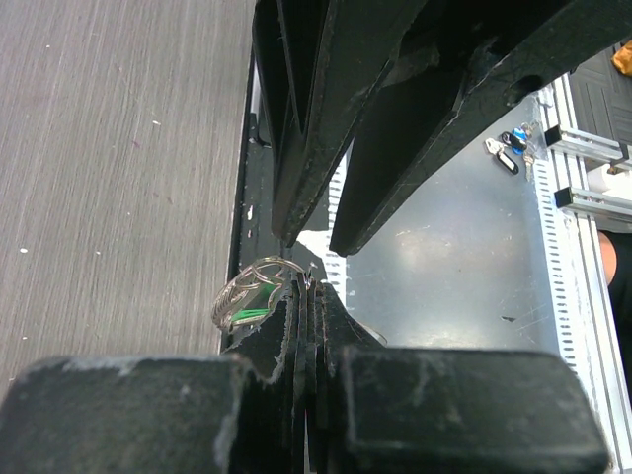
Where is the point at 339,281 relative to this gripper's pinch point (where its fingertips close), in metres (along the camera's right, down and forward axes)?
(0.030, 0.032, 0.311)

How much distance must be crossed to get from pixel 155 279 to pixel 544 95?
2.343 feet

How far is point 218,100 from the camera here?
18.47 inches

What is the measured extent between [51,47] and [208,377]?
1.715ft

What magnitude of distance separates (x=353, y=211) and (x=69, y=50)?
44.6 centimetres

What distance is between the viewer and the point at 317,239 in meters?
0.463

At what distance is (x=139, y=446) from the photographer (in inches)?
1.13

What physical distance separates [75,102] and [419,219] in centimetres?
42.9

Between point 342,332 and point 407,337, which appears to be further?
point 407,337

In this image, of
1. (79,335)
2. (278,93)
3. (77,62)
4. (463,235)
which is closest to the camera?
(278,93)

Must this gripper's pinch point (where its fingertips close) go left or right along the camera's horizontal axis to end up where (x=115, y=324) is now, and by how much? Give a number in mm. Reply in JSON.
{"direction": "left", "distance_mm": 190}

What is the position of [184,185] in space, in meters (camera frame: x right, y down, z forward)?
(-0.147, -0.060, 0.427)

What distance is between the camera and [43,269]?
0.360 m

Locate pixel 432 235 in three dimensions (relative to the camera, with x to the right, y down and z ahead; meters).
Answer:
(0.156, -0.005, 0.525)

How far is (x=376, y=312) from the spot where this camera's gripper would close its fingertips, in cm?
33.4

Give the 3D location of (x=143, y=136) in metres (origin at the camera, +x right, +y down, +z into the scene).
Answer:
(-0.191, -0.113, 0.426)

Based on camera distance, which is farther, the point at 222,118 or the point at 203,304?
the point at 222,118

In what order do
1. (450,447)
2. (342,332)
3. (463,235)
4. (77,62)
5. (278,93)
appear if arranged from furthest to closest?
(463,235) → (77,62) → (278,93) → (342,332) → (450,447)

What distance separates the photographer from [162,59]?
45.8 centimetres

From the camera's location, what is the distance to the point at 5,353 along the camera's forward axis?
0.333 meters

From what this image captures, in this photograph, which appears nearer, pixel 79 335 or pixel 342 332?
pixel 342 332

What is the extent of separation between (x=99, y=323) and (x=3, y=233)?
0.395 feet

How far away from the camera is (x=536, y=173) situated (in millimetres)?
629

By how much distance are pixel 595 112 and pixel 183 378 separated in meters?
2.767

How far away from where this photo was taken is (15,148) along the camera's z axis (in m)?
0.378

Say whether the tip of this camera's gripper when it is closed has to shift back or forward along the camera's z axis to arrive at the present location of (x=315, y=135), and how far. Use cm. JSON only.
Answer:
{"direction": "back", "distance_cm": 4.7}

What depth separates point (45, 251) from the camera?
364mm
